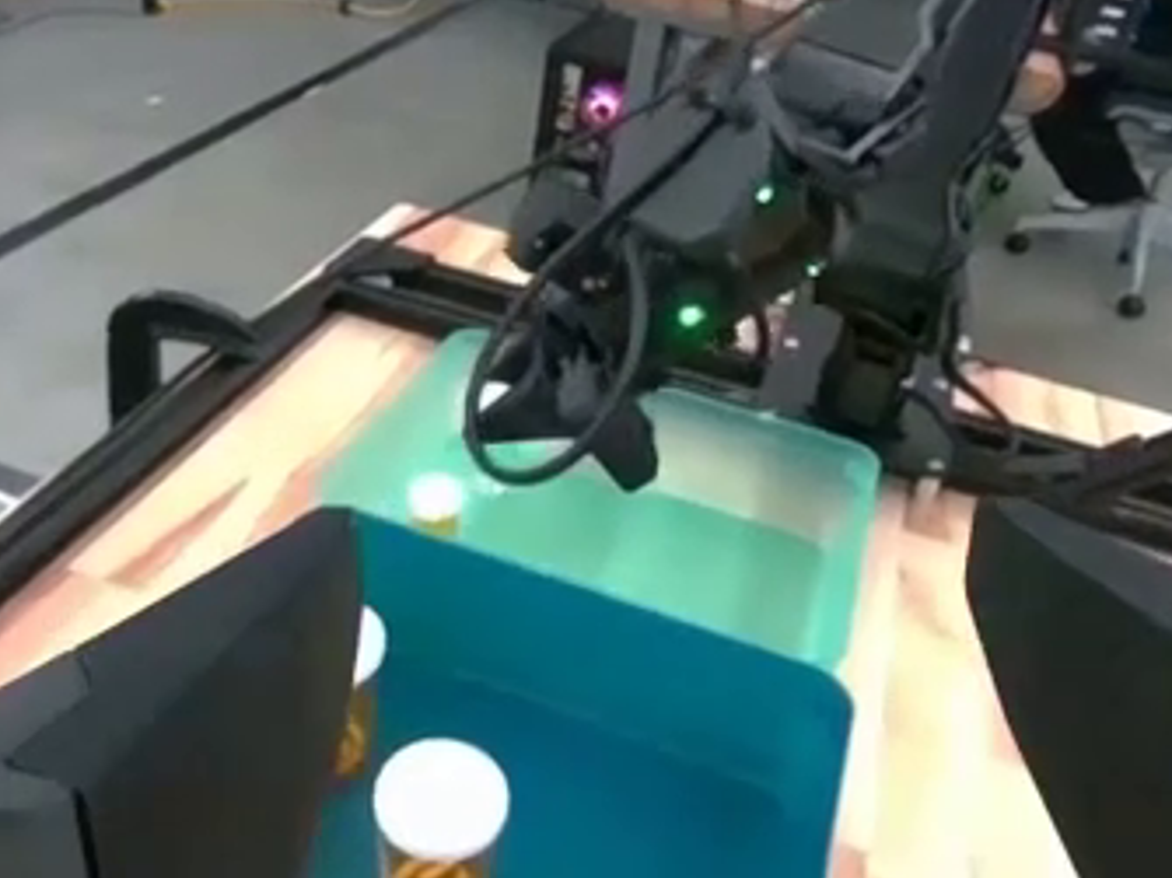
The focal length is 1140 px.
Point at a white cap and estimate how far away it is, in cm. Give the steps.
Location: (442, 785)
Endpoints: (376, 801), (509, 801)
Apparent size = 509 - 376 = 133 px
Physical size: about 4.6 cm
Depth = focal length * physical size / apparent size = 1140 * 4.6 / 133 = 39.4 cm
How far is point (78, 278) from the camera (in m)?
2.60
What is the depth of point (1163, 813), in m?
0.08
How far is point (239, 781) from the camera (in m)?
0.08
